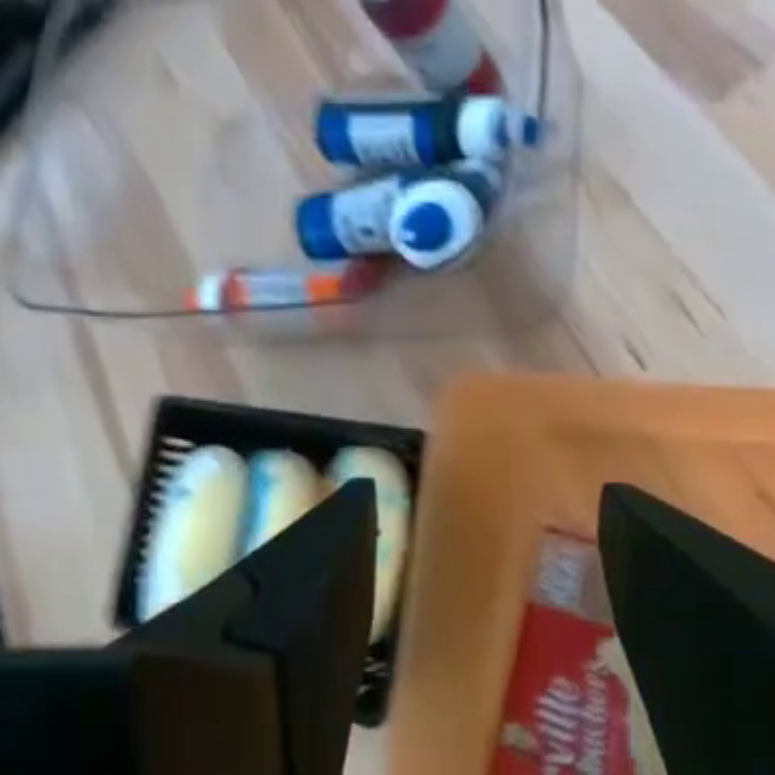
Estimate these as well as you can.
Q: Relative to the red popcorn packet at (575, 720), which way is the blue cap at (321, 244) in the photo: right or left?
a: right b: left
A: b
Q: Relative to the red popcorn packet at (575, 720), is the small bottle at (435, 130) on the left or the right in the image?
a: left b: right
A: a
Q: Which vertical direction in the frame moves the gripper toward the small bottle at (435, 130)?
a: up b: down
A: a
